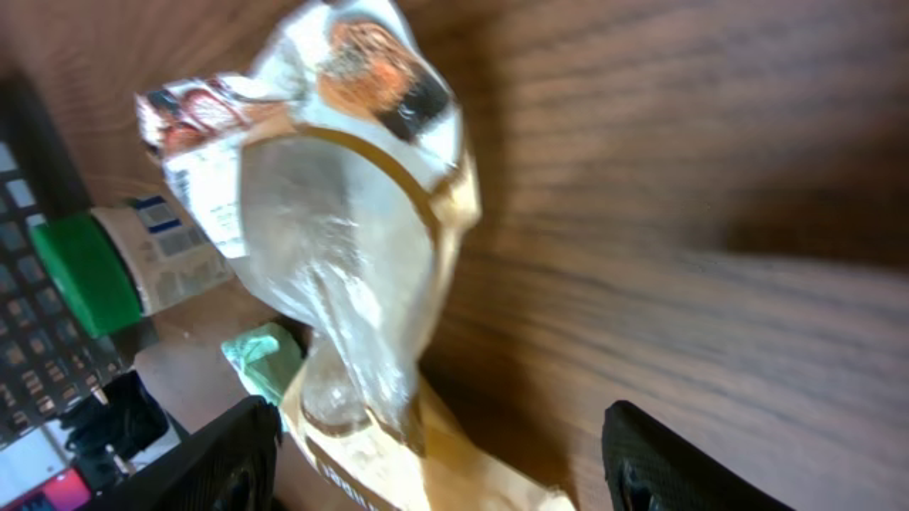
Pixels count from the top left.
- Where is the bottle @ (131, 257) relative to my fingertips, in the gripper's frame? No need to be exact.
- Left by 17 centimeters, down by 3 centimeters, forward by 14 centimeters.
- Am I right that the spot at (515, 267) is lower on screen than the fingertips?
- No.
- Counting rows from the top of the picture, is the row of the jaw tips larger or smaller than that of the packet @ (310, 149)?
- Larger.
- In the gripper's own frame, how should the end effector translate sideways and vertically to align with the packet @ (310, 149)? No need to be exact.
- Left by 4 centimeters, up by 4 centimeters.
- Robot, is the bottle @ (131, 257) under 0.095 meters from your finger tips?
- No.
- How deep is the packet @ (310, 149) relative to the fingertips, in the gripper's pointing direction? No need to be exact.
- Approx. 6 centimeters.
